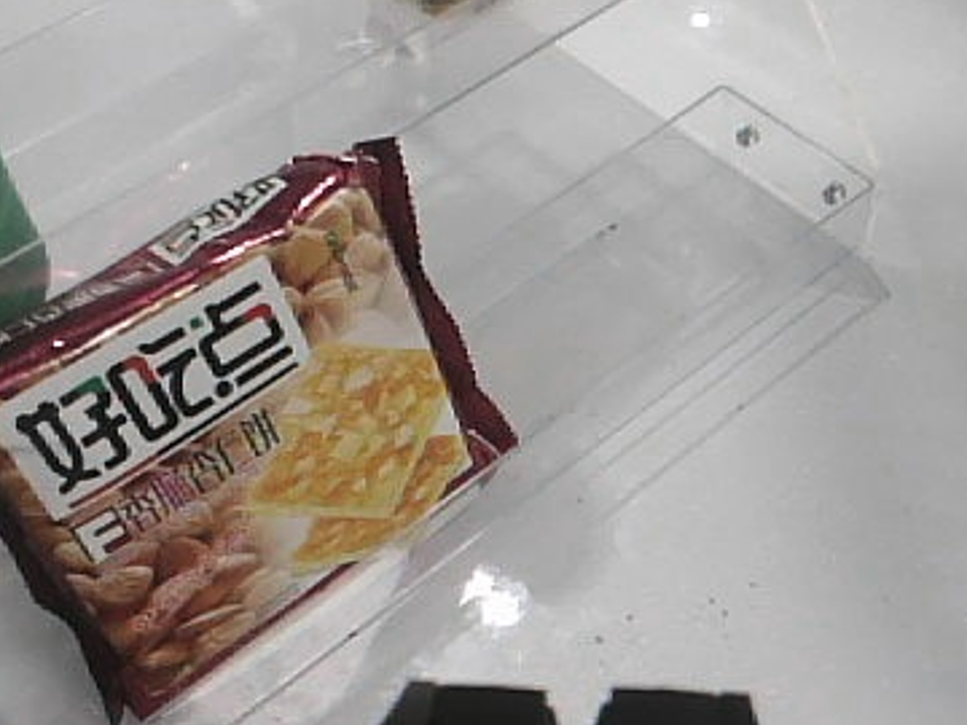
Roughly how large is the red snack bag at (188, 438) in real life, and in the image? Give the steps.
Physical span ≈ 13.6 cm
Opposite edges: (17, 559), (424, 274)
Span in pixels = sqrt((424 - 17)^2 + (559 - 274)^2) = 497 px
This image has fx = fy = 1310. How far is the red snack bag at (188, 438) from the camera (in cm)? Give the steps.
Distance from the camera = focal length * physical span / span in pixels = 1310 * 13.6 / 497 = 35.8 cm
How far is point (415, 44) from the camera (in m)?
0.394
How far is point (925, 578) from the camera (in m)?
0.426
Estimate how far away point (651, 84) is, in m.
0.567
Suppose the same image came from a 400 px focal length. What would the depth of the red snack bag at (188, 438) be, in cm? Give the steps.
Distance from the camera = focal length * physical span / span in pixels = 400 * 13.6 / 497 = 10.9 cm
